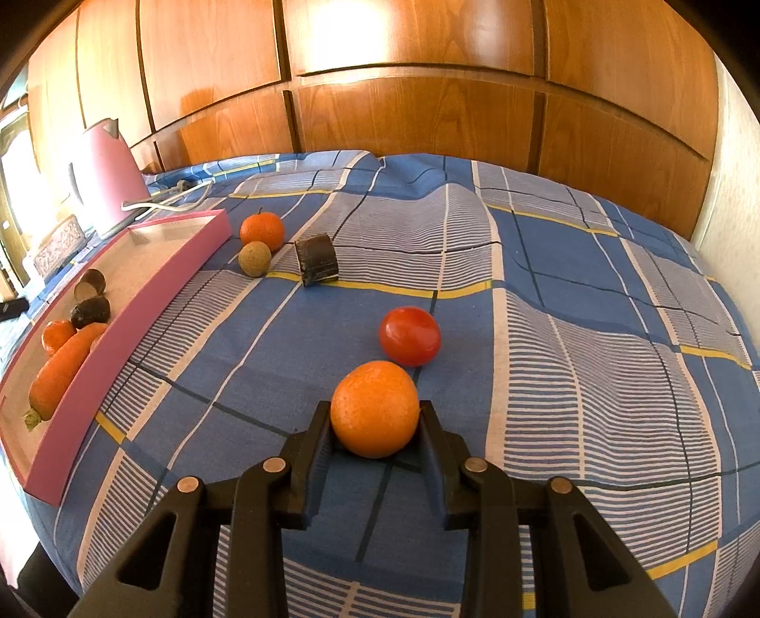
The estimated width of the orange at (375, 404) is 3.2cm.
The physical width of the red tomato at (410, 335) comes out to 2.8cm.
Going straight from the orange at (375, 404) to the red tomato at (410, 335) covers 4.3cm.
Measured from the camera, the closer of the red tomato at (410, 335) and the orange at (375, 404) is the orange.
